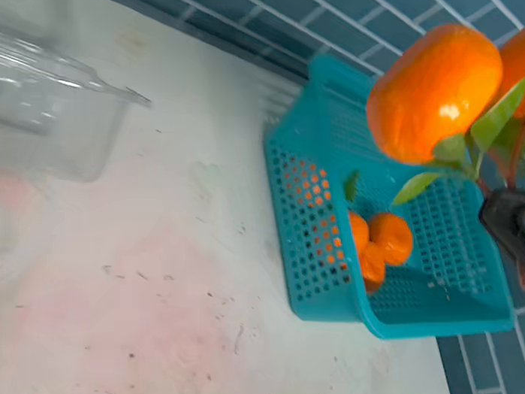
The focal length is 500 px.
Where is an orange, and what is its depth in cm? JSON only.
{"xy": [435, 89], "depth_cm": 22.8}
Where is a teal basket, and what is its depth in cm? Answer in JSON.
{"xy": [456, 249], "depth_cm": 69.7}
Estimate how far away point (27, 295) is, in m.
0.33
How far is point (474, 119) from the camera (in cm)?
23.3
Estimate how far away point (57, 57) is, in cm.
40.3
